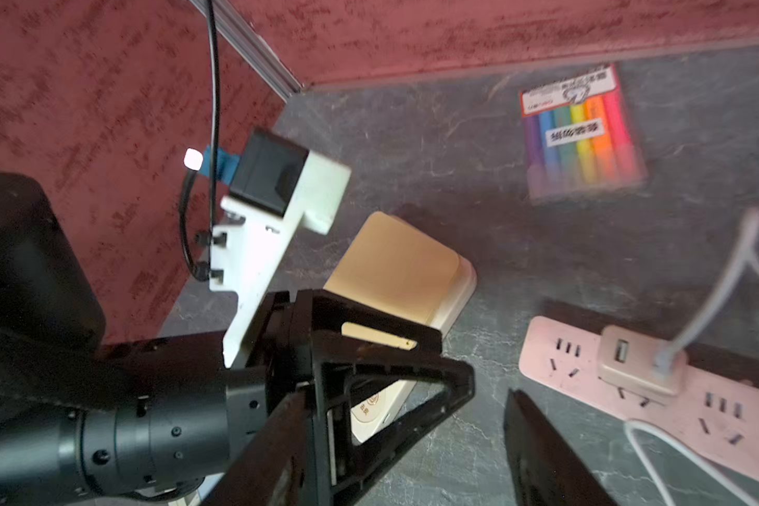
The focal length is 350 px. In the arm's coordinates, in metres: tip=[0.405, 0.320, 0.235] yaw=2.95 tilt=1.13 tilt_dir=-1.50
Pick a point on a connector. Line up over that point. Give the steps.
Connector: pixel (626, 355)
Where the gripper would land: (548, 450)
Offset right in the picture ≈ 0.064 m
Offset up in the picture ≈ 0.040 m
Picture right, in the arm's axes = (cos(yaw), sin(yaw)) = (cos(2.95), sin(2.95)) = (-0.982, 0.190)
Picture up, in the arm's axes = (-sin(yaw), cos(yaw)) = (-0.190, -0.982)
Move = offset right · picture right + offset up · picture up = 0.064 · (-0.982, 0.190) + 0.040 · (-0.190, -0.982) = (-0.070, -0.027) m
Target = tip + move = (0.405, 0.320) + (-0.070, -0.027) = (0.335, 0.293) m
Distance to move = √((-0.070)² + (-0.027)²) = 0.075 m
Lined up before moving (within 0.02 m)? 0.075 ≥ 0.02, so no
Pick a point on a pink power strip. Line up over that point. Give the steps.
Pink power strip: pixel (747, 428)
Where the gripper would land: (548, 450)
Offset right in the picture ≈ 0.113 m
Offset up in the picture ≈ 0.008 m
Picture right, in the arm's axes = (cos(yaw), sin(yaw)) = (cos(2.95), sin(2.95)) = (-0.982, 0.190)
Picture up, in the arm's axes = (-sin(yaw), cos(yaw)) = (-0.190, -0.982)
Move = offset right · picture right + offset up · picture up = 0.113 · (-0.982, 0.190) + 0.008 · (-0.190, -0.982) = (-0.112, 0.014) m
Target = tip + move = (0.405, 0.320) + (-0.112, 0.014) = (0.293, 0.334) m
Distance to move = √((-0.112)² + 0.014²) = 0.113 m
Lined up before moving (within 0.02 m)? 0.113 ≥ 0.02, so no
